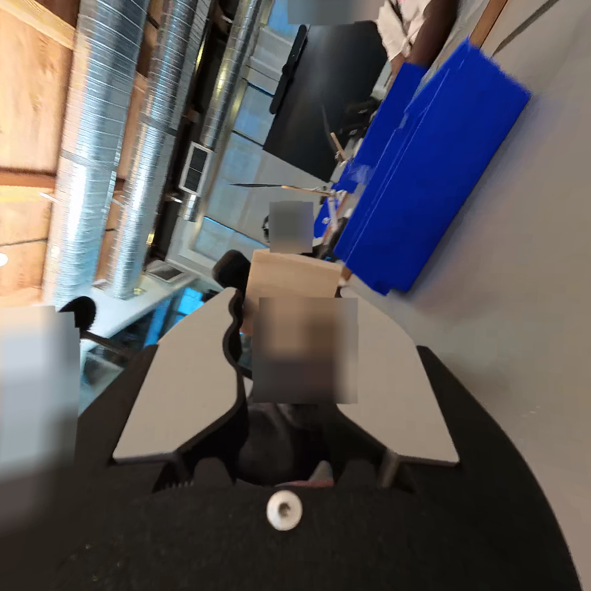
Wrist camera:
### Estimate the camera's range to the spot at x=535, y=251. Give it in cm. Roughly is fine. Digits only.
23

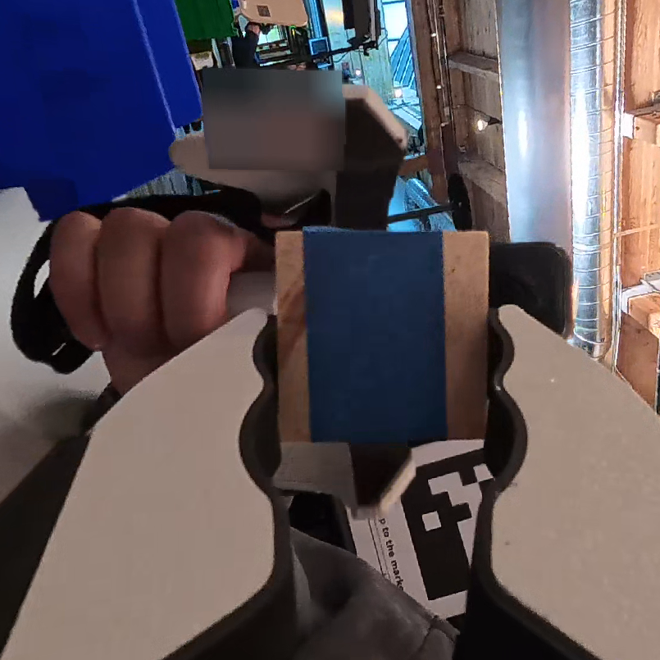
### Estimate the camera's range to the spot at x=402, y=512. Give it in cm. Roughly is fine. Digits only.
77

